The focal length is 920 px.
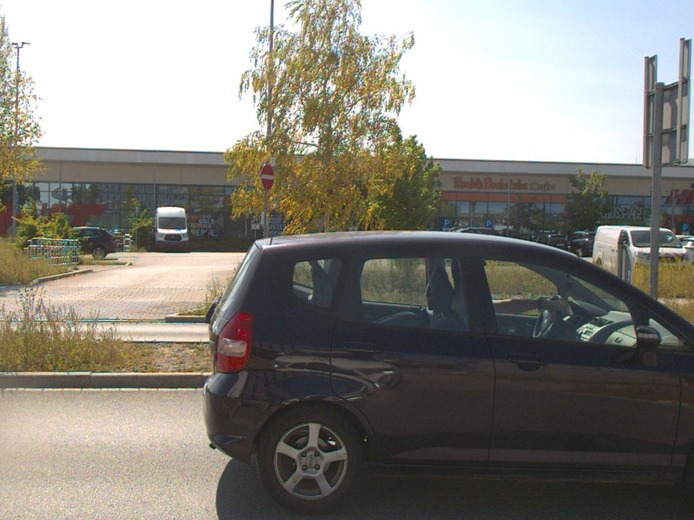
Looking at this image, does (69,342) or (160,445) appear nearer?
(160,445)

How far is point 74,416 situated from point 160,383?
2546 millimetres

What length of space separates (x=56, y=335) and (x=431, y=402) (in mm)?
5569

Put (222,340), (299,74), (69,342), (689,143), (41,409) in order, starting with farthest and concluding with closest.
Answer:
(299,74) → (689,143) → (69,342) → (41,409) → (222,340)

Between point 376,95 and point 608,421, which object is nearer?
point 608,421

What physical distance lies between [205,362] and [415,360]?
115 cm

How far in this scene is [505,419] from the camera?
5.15 m

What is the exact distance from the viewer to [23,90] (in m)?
23.9

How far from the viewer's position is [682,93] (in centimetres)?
1643

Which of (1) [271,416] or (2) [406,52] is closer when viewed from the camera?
(1) [271,416]

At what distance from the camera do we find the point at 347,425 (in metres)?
5.06

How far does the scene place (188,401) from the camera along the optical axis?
16.5 feet

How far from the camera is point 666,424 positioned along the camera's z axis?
5274 mm

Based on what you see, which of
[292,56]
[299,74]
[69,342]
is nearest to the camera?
[69,342]

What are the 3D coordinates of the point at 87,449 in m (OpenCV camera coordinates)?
(-1.82, 1.27, 6.36)

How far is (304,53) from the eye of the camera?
79.3ft

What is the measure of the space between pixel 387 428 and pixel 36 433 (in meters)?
3.04

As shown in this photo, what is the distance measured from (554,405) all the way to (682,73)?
1278cm

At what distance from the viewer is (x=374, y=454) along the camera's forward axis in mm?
5100

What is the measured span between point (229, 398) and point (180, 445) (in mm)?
356

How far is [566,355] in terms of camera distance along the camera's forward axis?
5.25 meters

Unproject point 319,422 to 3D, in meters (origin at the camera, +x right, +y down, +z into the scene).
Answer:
(-0.15, 0.85, 5.04)

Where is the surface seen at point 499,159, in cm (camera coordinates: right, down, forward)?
(1096, -698, 6726)
